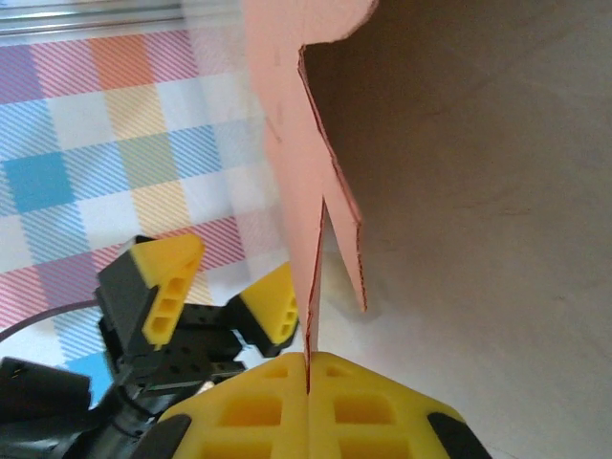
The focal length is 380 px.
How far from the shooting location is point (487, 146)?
10.6 centimetres

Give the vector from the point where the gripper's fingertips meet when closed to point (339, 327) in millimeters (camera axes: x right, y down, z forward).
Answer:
(26, 35, 178)

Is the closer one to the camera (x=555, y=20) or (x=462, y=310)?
(x=555, y=20)

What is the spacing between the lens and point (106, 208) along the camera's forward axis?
64.8 centimetres

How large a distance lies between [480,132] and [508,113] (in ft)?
0.035

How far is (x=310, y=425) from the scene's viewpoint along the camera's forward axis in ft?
0.200

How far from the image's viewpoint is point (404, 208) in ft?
0.506

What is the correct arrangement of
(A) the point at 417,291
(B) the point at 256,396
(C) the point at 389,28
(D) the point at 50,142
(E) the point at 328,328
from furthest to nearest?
1. (D) the point at 50,142
2. (E) the point at 328,328
3. (A) the point at 417,291
4. (C) the point at 389,28
5. (B) the point at 256,396

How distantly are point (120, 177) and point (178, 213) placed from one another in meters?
0.116

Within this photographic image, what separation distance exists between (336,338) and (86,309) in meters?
0.534

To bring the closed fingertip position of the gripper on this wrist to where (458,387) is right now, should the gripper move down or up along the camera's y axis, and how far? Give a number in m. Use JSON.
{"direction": "down", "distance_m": 0.028}

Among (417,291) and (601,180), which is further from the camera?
(417,291)

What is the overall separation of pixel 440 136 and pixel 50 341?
2.365 ft

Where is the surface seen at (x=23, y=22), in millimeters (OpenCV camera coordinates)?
(-434, -325, 583)

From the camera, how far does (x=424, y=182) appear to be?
137 millimetres

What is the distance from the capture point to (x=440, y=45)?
0.112 m

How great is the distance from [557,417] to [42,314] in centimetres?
71.8

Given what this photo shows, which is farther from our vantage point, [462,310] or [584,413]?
[462,310]

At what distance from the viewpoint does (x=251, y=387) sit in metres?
0.073

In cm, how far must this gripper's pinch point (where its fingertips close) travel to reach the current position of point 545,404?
7.5

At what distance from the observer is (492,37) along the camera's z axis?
0.095 metres

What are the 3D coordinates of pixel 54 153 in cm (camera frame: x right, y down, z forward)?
(-41.1, -12.9, 62.1)

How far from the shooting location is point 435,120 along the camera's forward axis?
4.85 inches

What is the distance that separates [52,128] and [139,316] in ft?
1.887

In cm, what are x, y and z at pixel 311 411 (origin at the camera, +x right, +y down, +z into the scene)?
(0.2, 3.1, 6.4)

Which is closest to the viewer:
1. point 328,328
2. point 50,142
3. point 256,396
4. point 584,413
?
point 256,396

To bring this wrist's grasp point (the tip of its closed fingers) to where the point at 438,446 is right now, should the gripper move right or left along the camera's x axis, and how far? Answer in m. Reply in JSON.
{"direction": "right", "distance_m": 0.019}
